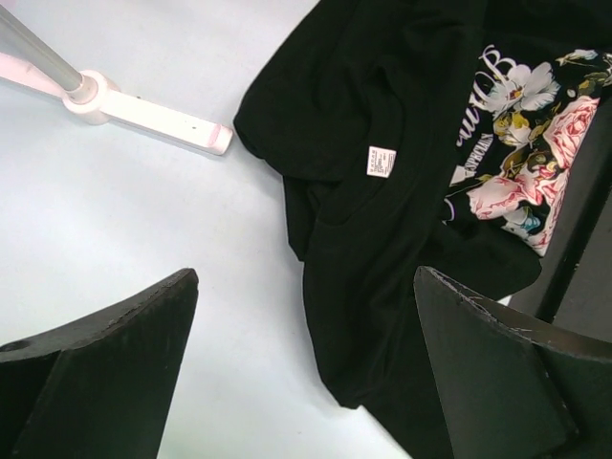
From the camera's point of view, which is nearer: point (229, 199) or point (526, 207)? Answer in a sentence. In this photo, of point (229, 199) and point (526, 207), the one closer to the camera is point (526, 207).
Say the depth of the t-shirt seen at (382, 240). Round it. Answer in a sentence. The distance between the lens and the t-shirt seen at (382, 240) is 14 inches.
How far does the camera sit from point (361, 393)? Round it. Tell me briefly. The image puts point (361, 393) at a depth of 13 inches.
